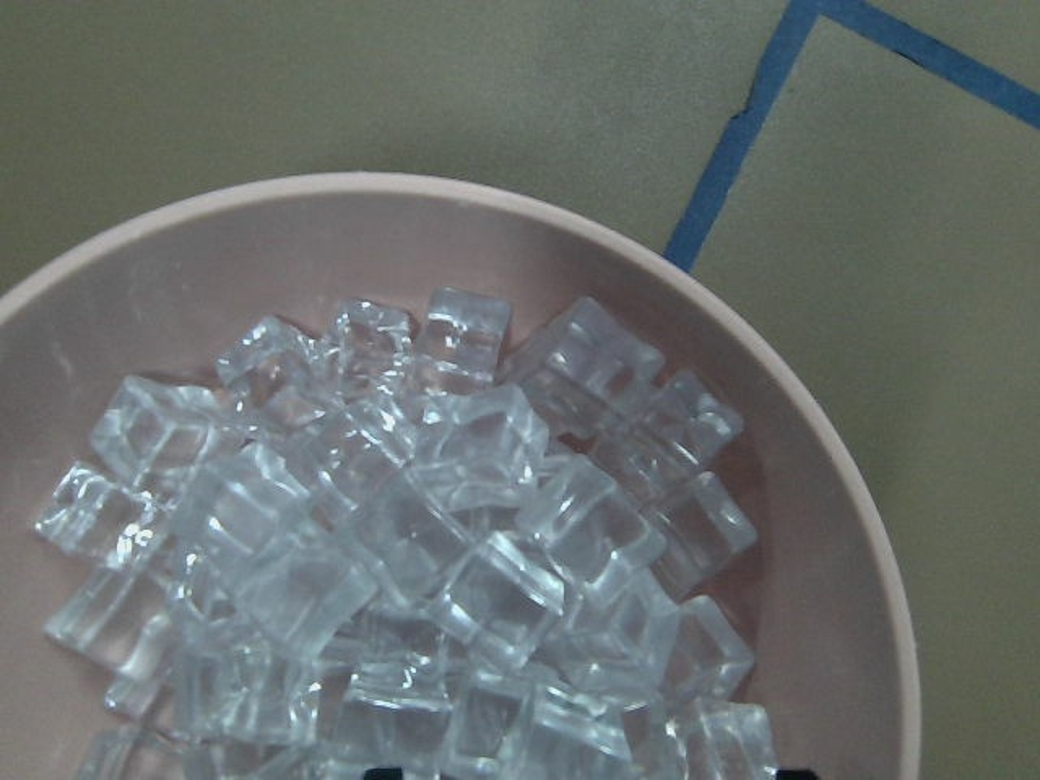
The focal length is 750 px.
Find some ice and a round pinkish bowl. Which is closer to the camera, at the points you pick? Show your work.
Ice: at (706, 528), depth: about 18.0 cm
Round pinkish bowl: at (156, 293), depth: about 15.2 cm
Comparison: 15.2 < 18.0
Closer: round pinkish bowl
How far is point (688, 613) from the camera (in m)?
0.186
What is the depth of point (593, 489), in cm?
17.5
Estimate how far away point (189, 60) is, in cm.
22.9
